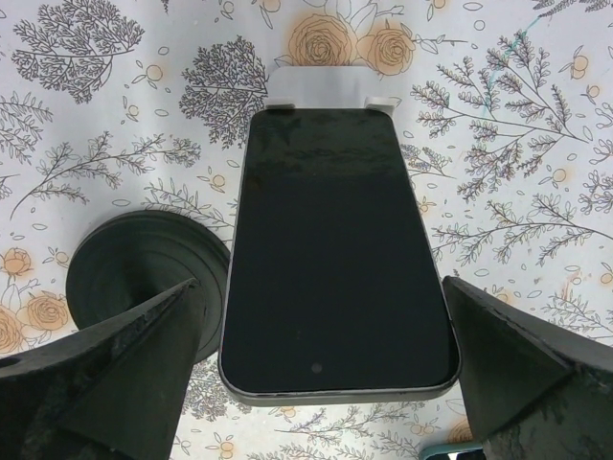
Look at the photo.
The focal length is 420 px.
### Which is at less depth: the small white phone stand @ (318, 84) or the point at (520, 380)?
the point at (520, 380)

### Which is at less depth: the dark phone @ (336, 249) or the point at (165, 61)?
the dark phone @ (336, 249)

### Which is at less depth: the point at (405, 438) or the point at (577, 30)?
the point at (577, 30)

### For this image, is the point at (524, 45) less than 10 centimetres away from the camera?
no

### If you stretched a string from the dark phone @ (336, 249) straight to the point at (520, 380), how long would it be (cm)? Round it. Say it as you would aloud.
seven centimetres

